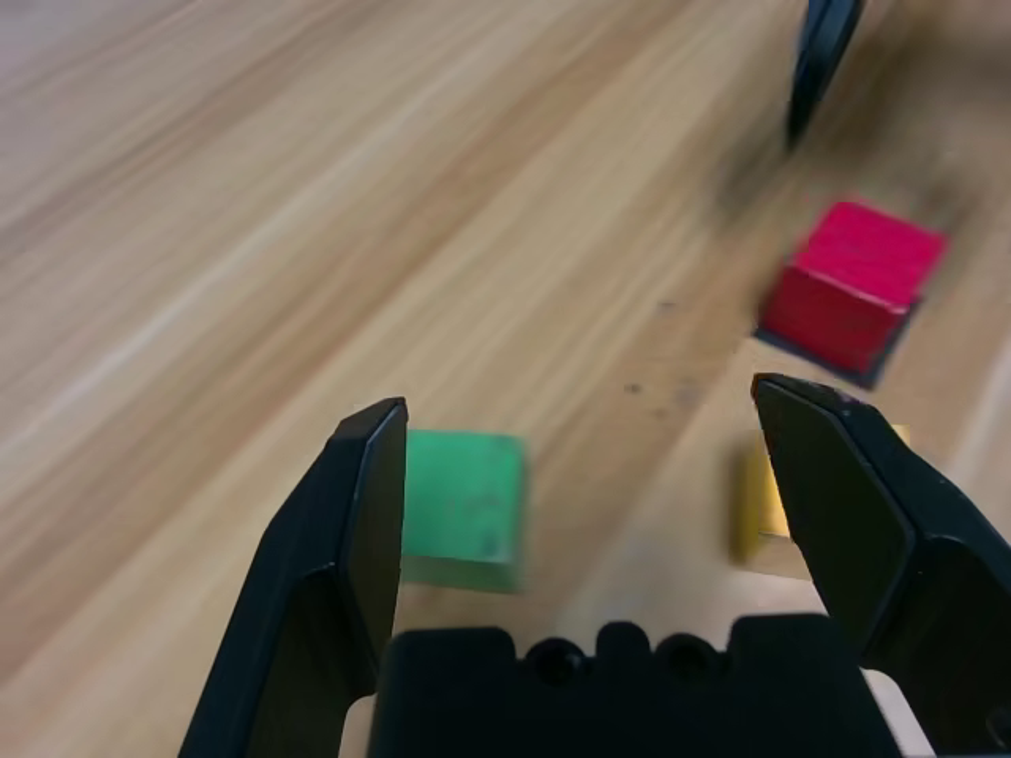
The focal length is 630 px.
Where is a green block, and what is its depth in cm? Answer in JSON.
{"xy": [465, 474], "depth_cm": 19.2}
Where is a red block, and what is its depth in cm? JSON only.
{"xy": [841, 300], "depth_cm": 22.2}
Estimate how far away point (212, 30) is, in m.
0.413
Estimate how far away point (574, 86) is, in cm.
34.6
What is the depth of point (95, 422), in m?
0.261
